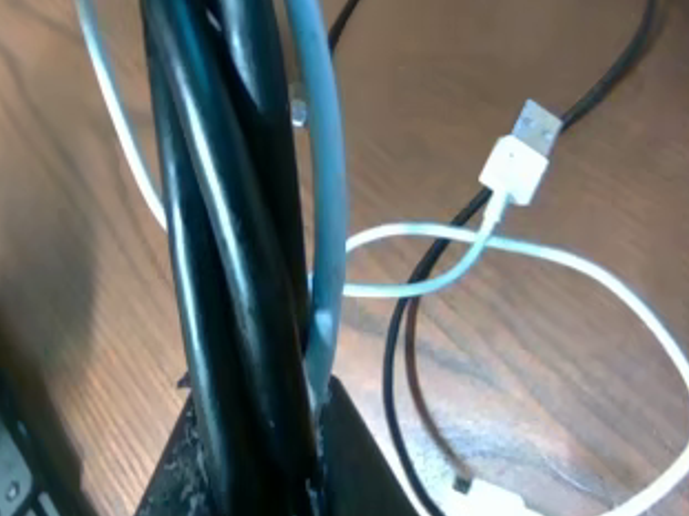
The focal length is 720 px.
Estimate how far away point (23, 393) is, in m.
0.462
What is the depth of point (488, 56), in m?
0.364
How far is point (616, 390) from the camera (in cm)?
28.5
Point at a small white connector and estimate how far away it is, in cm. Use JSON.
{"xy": [515, 167], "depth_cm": 33.5}
